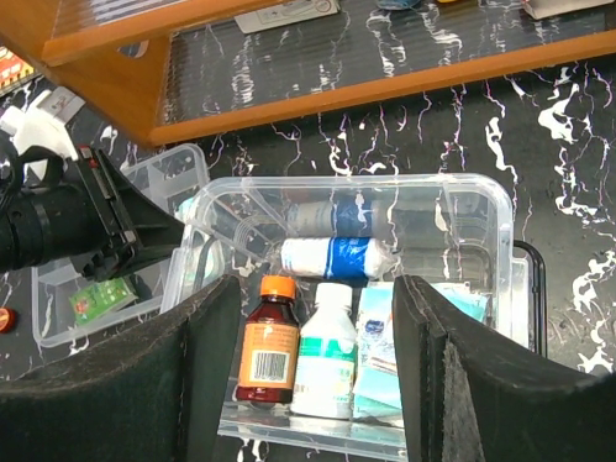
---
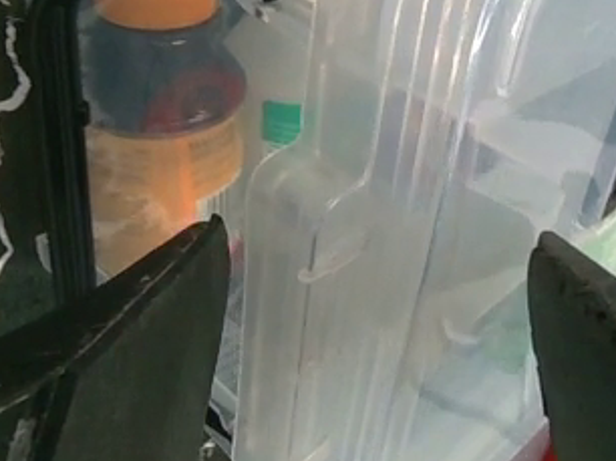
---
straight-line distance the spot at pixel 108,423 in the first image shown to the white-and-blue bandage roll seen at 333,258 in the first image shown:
34 cm
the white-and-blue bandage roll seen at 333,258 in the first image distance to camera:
40 cm
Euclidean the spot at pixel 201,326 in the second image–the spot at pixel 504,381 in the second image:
8 cm
